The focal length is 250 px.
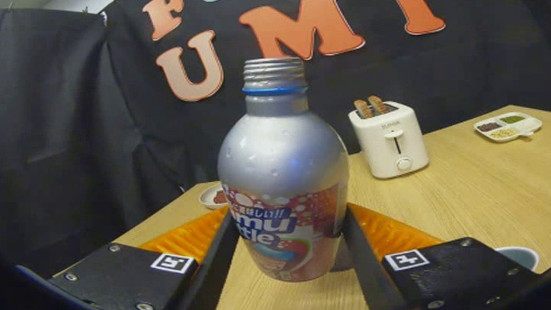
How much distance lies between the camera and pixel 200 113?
0.97 meters

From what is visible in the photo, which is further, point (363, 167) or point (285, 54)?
point (285, 54)

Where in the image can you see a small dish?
(212, 196)

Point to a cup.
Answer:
(519, 256)

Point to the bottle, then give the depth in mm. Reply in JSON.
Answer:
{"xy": [283, 171], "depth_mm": 103}

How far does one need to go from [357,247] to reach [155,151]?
115.2 cm

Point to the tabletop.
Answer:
(496, 194)

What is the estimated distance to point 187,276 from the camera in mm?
78

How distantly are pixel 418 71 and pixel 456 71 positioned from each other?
0.496 ft

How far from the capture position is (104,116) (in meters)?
0.92

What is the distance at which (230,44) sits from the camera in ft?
2.69

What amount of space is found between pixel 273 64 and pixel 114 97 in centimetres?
118.9

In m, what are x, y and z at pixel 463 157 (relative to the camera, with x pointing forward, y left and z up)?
(0.428, -0.403, -0.023)

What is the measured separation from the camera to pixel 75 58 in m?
0.78

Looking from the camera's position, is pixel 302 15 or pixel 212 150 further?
pixel 212 150

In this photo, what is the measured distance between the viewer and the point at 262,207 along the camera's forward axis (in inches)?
4.37

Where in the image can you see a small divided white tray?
(507, 126)

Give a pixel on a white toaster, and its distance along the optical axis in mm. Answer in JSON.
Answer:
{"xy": [389, 141], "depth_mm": 449}

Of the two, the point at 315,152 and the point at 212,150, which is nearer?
the point at 315,152

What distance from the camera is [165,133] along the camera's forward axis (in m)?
1.06

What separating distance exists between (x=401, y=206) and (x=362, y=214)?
0.32 meters

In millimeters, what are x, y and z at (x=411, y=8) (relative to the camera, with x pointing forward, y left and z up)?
(591, -451, 531)

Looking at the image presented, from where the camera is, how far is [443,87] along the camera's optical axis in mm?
664
